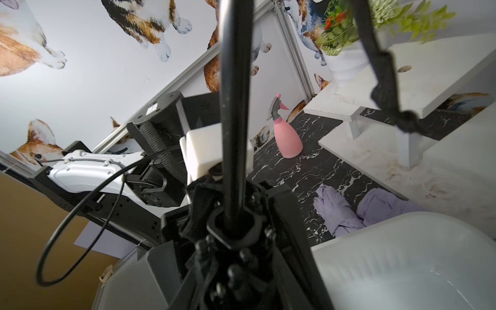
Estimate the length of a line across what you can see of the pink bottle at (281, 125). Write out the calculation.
True size ≈ 20.0 cm
Edges: (272, 101), (294, 156)
Apparent size = √((294 - 272)² + (156 - 101)²) = 59 px
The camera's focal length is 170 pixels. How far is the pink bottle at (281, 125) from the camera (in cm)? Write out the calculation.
Distance from the camera = focal length · true size / apparent size = 170 · 20.0 / 59 = 57.6 cm
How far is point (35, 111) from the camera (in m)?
0.52
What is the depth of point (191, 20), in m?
0.60
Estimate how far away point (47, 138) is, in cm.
55.6
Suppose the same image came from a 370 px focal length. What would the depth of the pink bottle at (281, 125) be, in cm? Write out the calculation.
Distance from the camera = focal length · true size / apparent size = 370 · 20.0 / 59 = 125.4 cm
